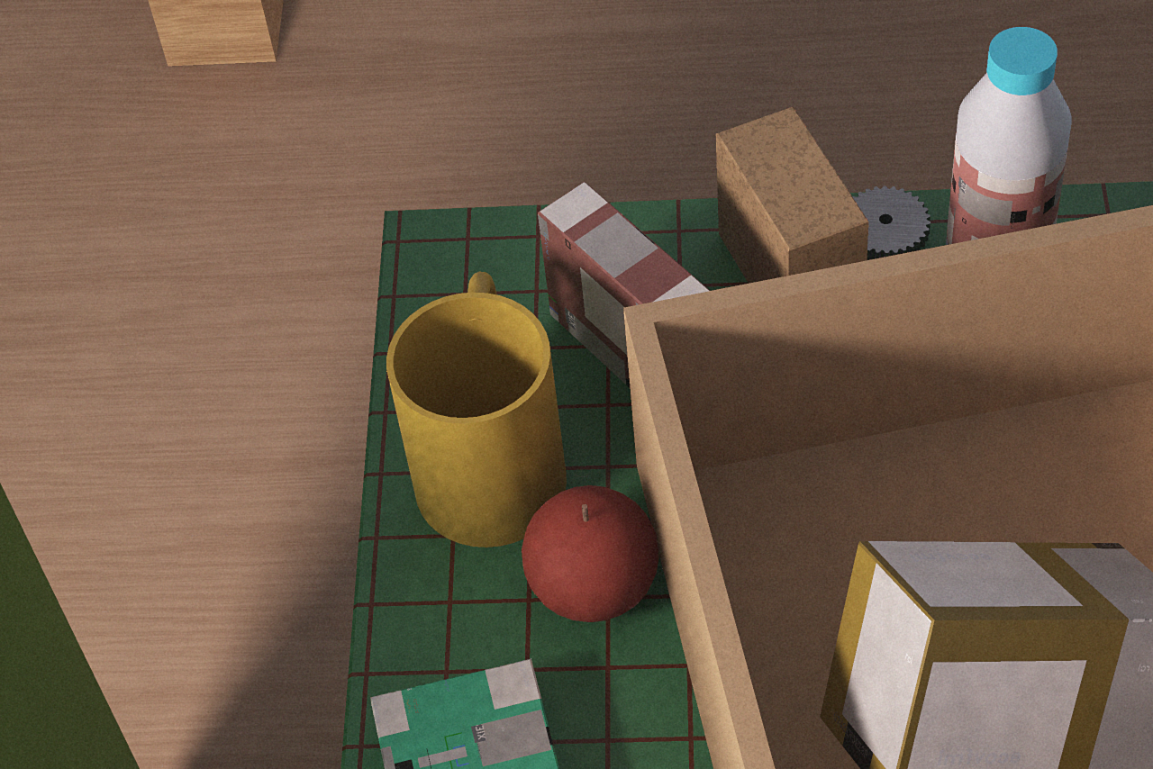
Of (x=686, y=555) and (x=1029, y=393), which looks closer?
(x=686, y=555)

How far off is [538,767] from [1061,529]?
0.265 meters

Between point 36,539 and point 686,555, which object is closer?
point 686,555

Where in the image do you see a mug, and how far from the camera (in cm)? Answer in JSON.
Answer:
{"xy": [476, 376], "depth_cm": 105.3}

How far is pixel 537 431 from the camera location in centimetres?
99.4

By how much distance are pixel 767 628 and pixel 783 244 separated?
6.98 inches

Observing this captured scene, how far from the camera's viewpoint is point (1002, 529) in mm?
1027

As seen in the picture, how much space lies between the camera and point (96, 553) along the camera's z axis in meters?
1.950

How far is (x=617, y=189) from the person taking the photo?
2157mm

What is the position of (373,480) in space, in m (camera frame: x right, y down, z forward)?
(-0.096, 0.045, 1.071)

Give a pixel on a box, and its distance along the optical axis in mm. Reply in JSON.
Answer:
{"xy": [784, 201], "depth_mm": 1057}

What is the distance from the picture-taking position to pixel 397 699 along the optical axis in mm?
973

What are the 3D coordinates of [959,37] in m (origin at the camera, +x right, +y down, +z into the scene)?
(0.380, -0.344, 2.245)

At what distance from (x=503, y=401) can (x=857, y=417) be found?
0.166 meters

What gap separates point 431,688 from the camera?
3.197ft

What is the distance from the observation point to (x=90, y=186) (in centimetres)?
220.6

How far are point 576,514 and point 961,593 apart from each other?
20.3 cm

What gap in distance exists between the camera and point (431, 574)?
103.7 centimetres

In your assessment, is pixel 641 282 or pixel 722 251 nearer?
pixel 641 282
